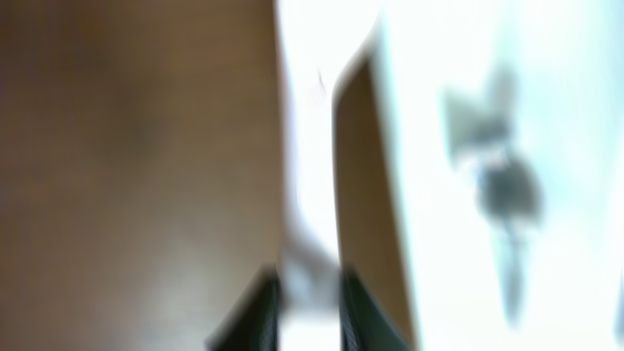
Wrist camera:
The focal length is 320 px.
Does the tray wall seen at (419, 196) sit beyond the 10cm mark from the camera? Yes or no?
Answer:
Yes
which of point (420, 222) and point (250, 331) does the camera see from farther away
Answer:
Point (420, 222), I'd say.
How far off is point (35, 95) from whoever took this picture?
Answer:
14.7cm, roughly.
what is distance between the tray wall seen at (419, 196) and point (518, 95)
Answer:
They're about 7.1cm apart.
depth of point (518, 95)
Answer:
15.8cm.
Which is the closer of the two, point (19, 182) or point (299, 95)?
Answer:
That would be point (299, 95).
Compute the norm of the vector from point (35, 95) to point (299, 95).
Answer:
It's about 14.4cm.
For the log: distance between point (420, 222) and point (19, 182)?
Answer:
Somewhere around 21.7cm.
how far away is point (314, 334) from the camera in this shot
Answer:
Estimated at 9.5cm.
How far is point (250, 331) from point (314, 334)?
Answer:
The distance is about 4.0cm.
